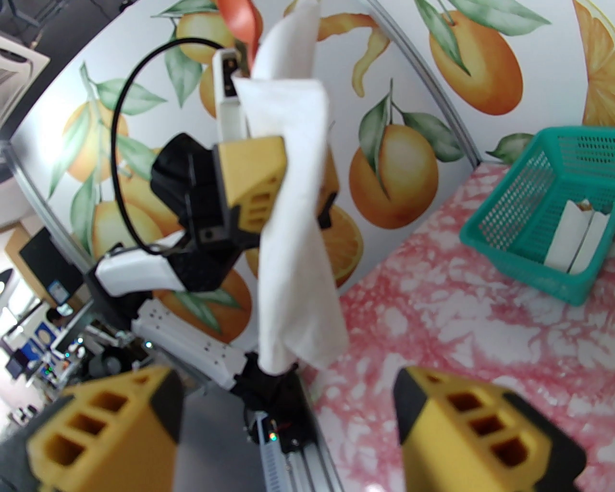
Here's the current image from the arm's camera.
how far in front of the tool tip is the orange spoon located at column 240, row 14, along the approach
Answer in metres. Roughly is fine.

0.13 m ahead.

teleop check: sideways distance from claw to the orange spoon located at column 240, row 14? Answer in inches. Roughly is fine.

1 in to the left.

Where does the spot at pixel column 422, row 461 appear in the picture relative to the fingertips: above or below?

The spot at pixel column 422, row 461 appears below the fingertips in the picture.

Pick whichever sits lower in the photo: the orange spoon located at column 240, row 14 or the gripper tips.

In the photo, the gripper tips appear lower than the orange spoon located at column 240, row 14.

